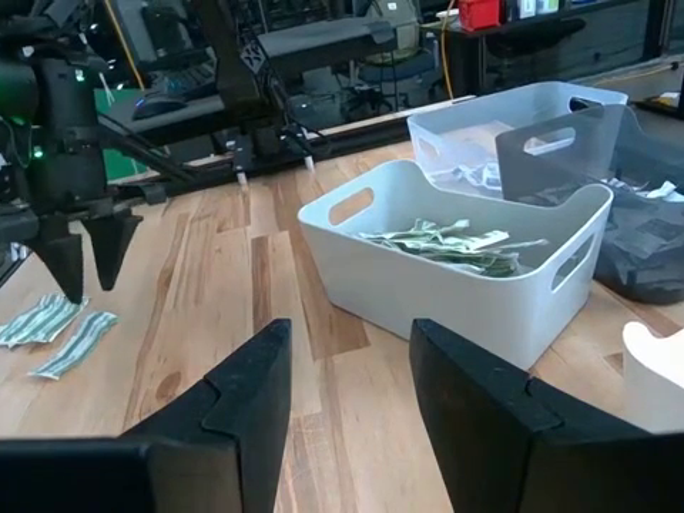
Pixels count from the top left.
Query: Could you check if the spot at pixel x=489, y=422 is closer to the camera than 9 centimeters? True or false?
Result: True
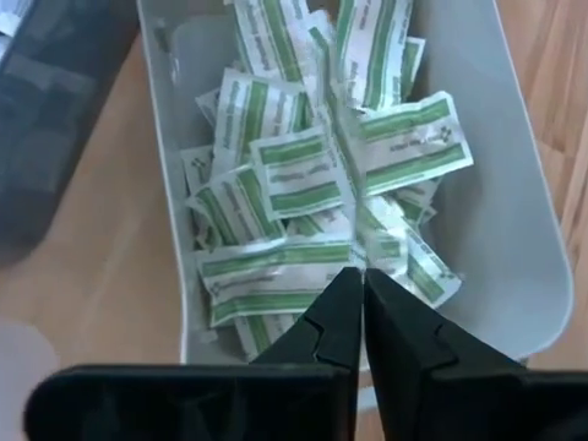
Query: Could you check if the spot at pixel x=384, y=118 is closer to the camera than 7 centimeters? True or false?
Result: False
